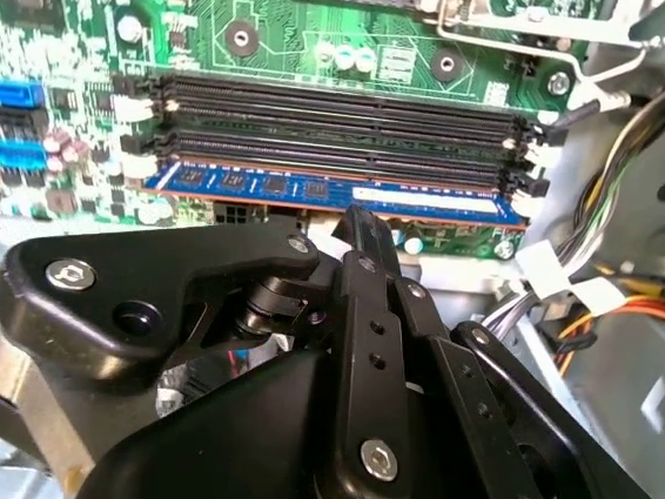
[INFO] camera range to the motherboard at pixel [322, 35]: 0.165 m
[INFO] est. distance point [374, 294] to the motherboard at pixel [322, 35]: 0.103 m
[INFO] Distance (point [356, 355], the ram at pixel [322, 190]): 0.096 m
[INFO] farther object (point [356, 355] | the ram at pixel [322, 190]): The ram at pixel [322, 190]
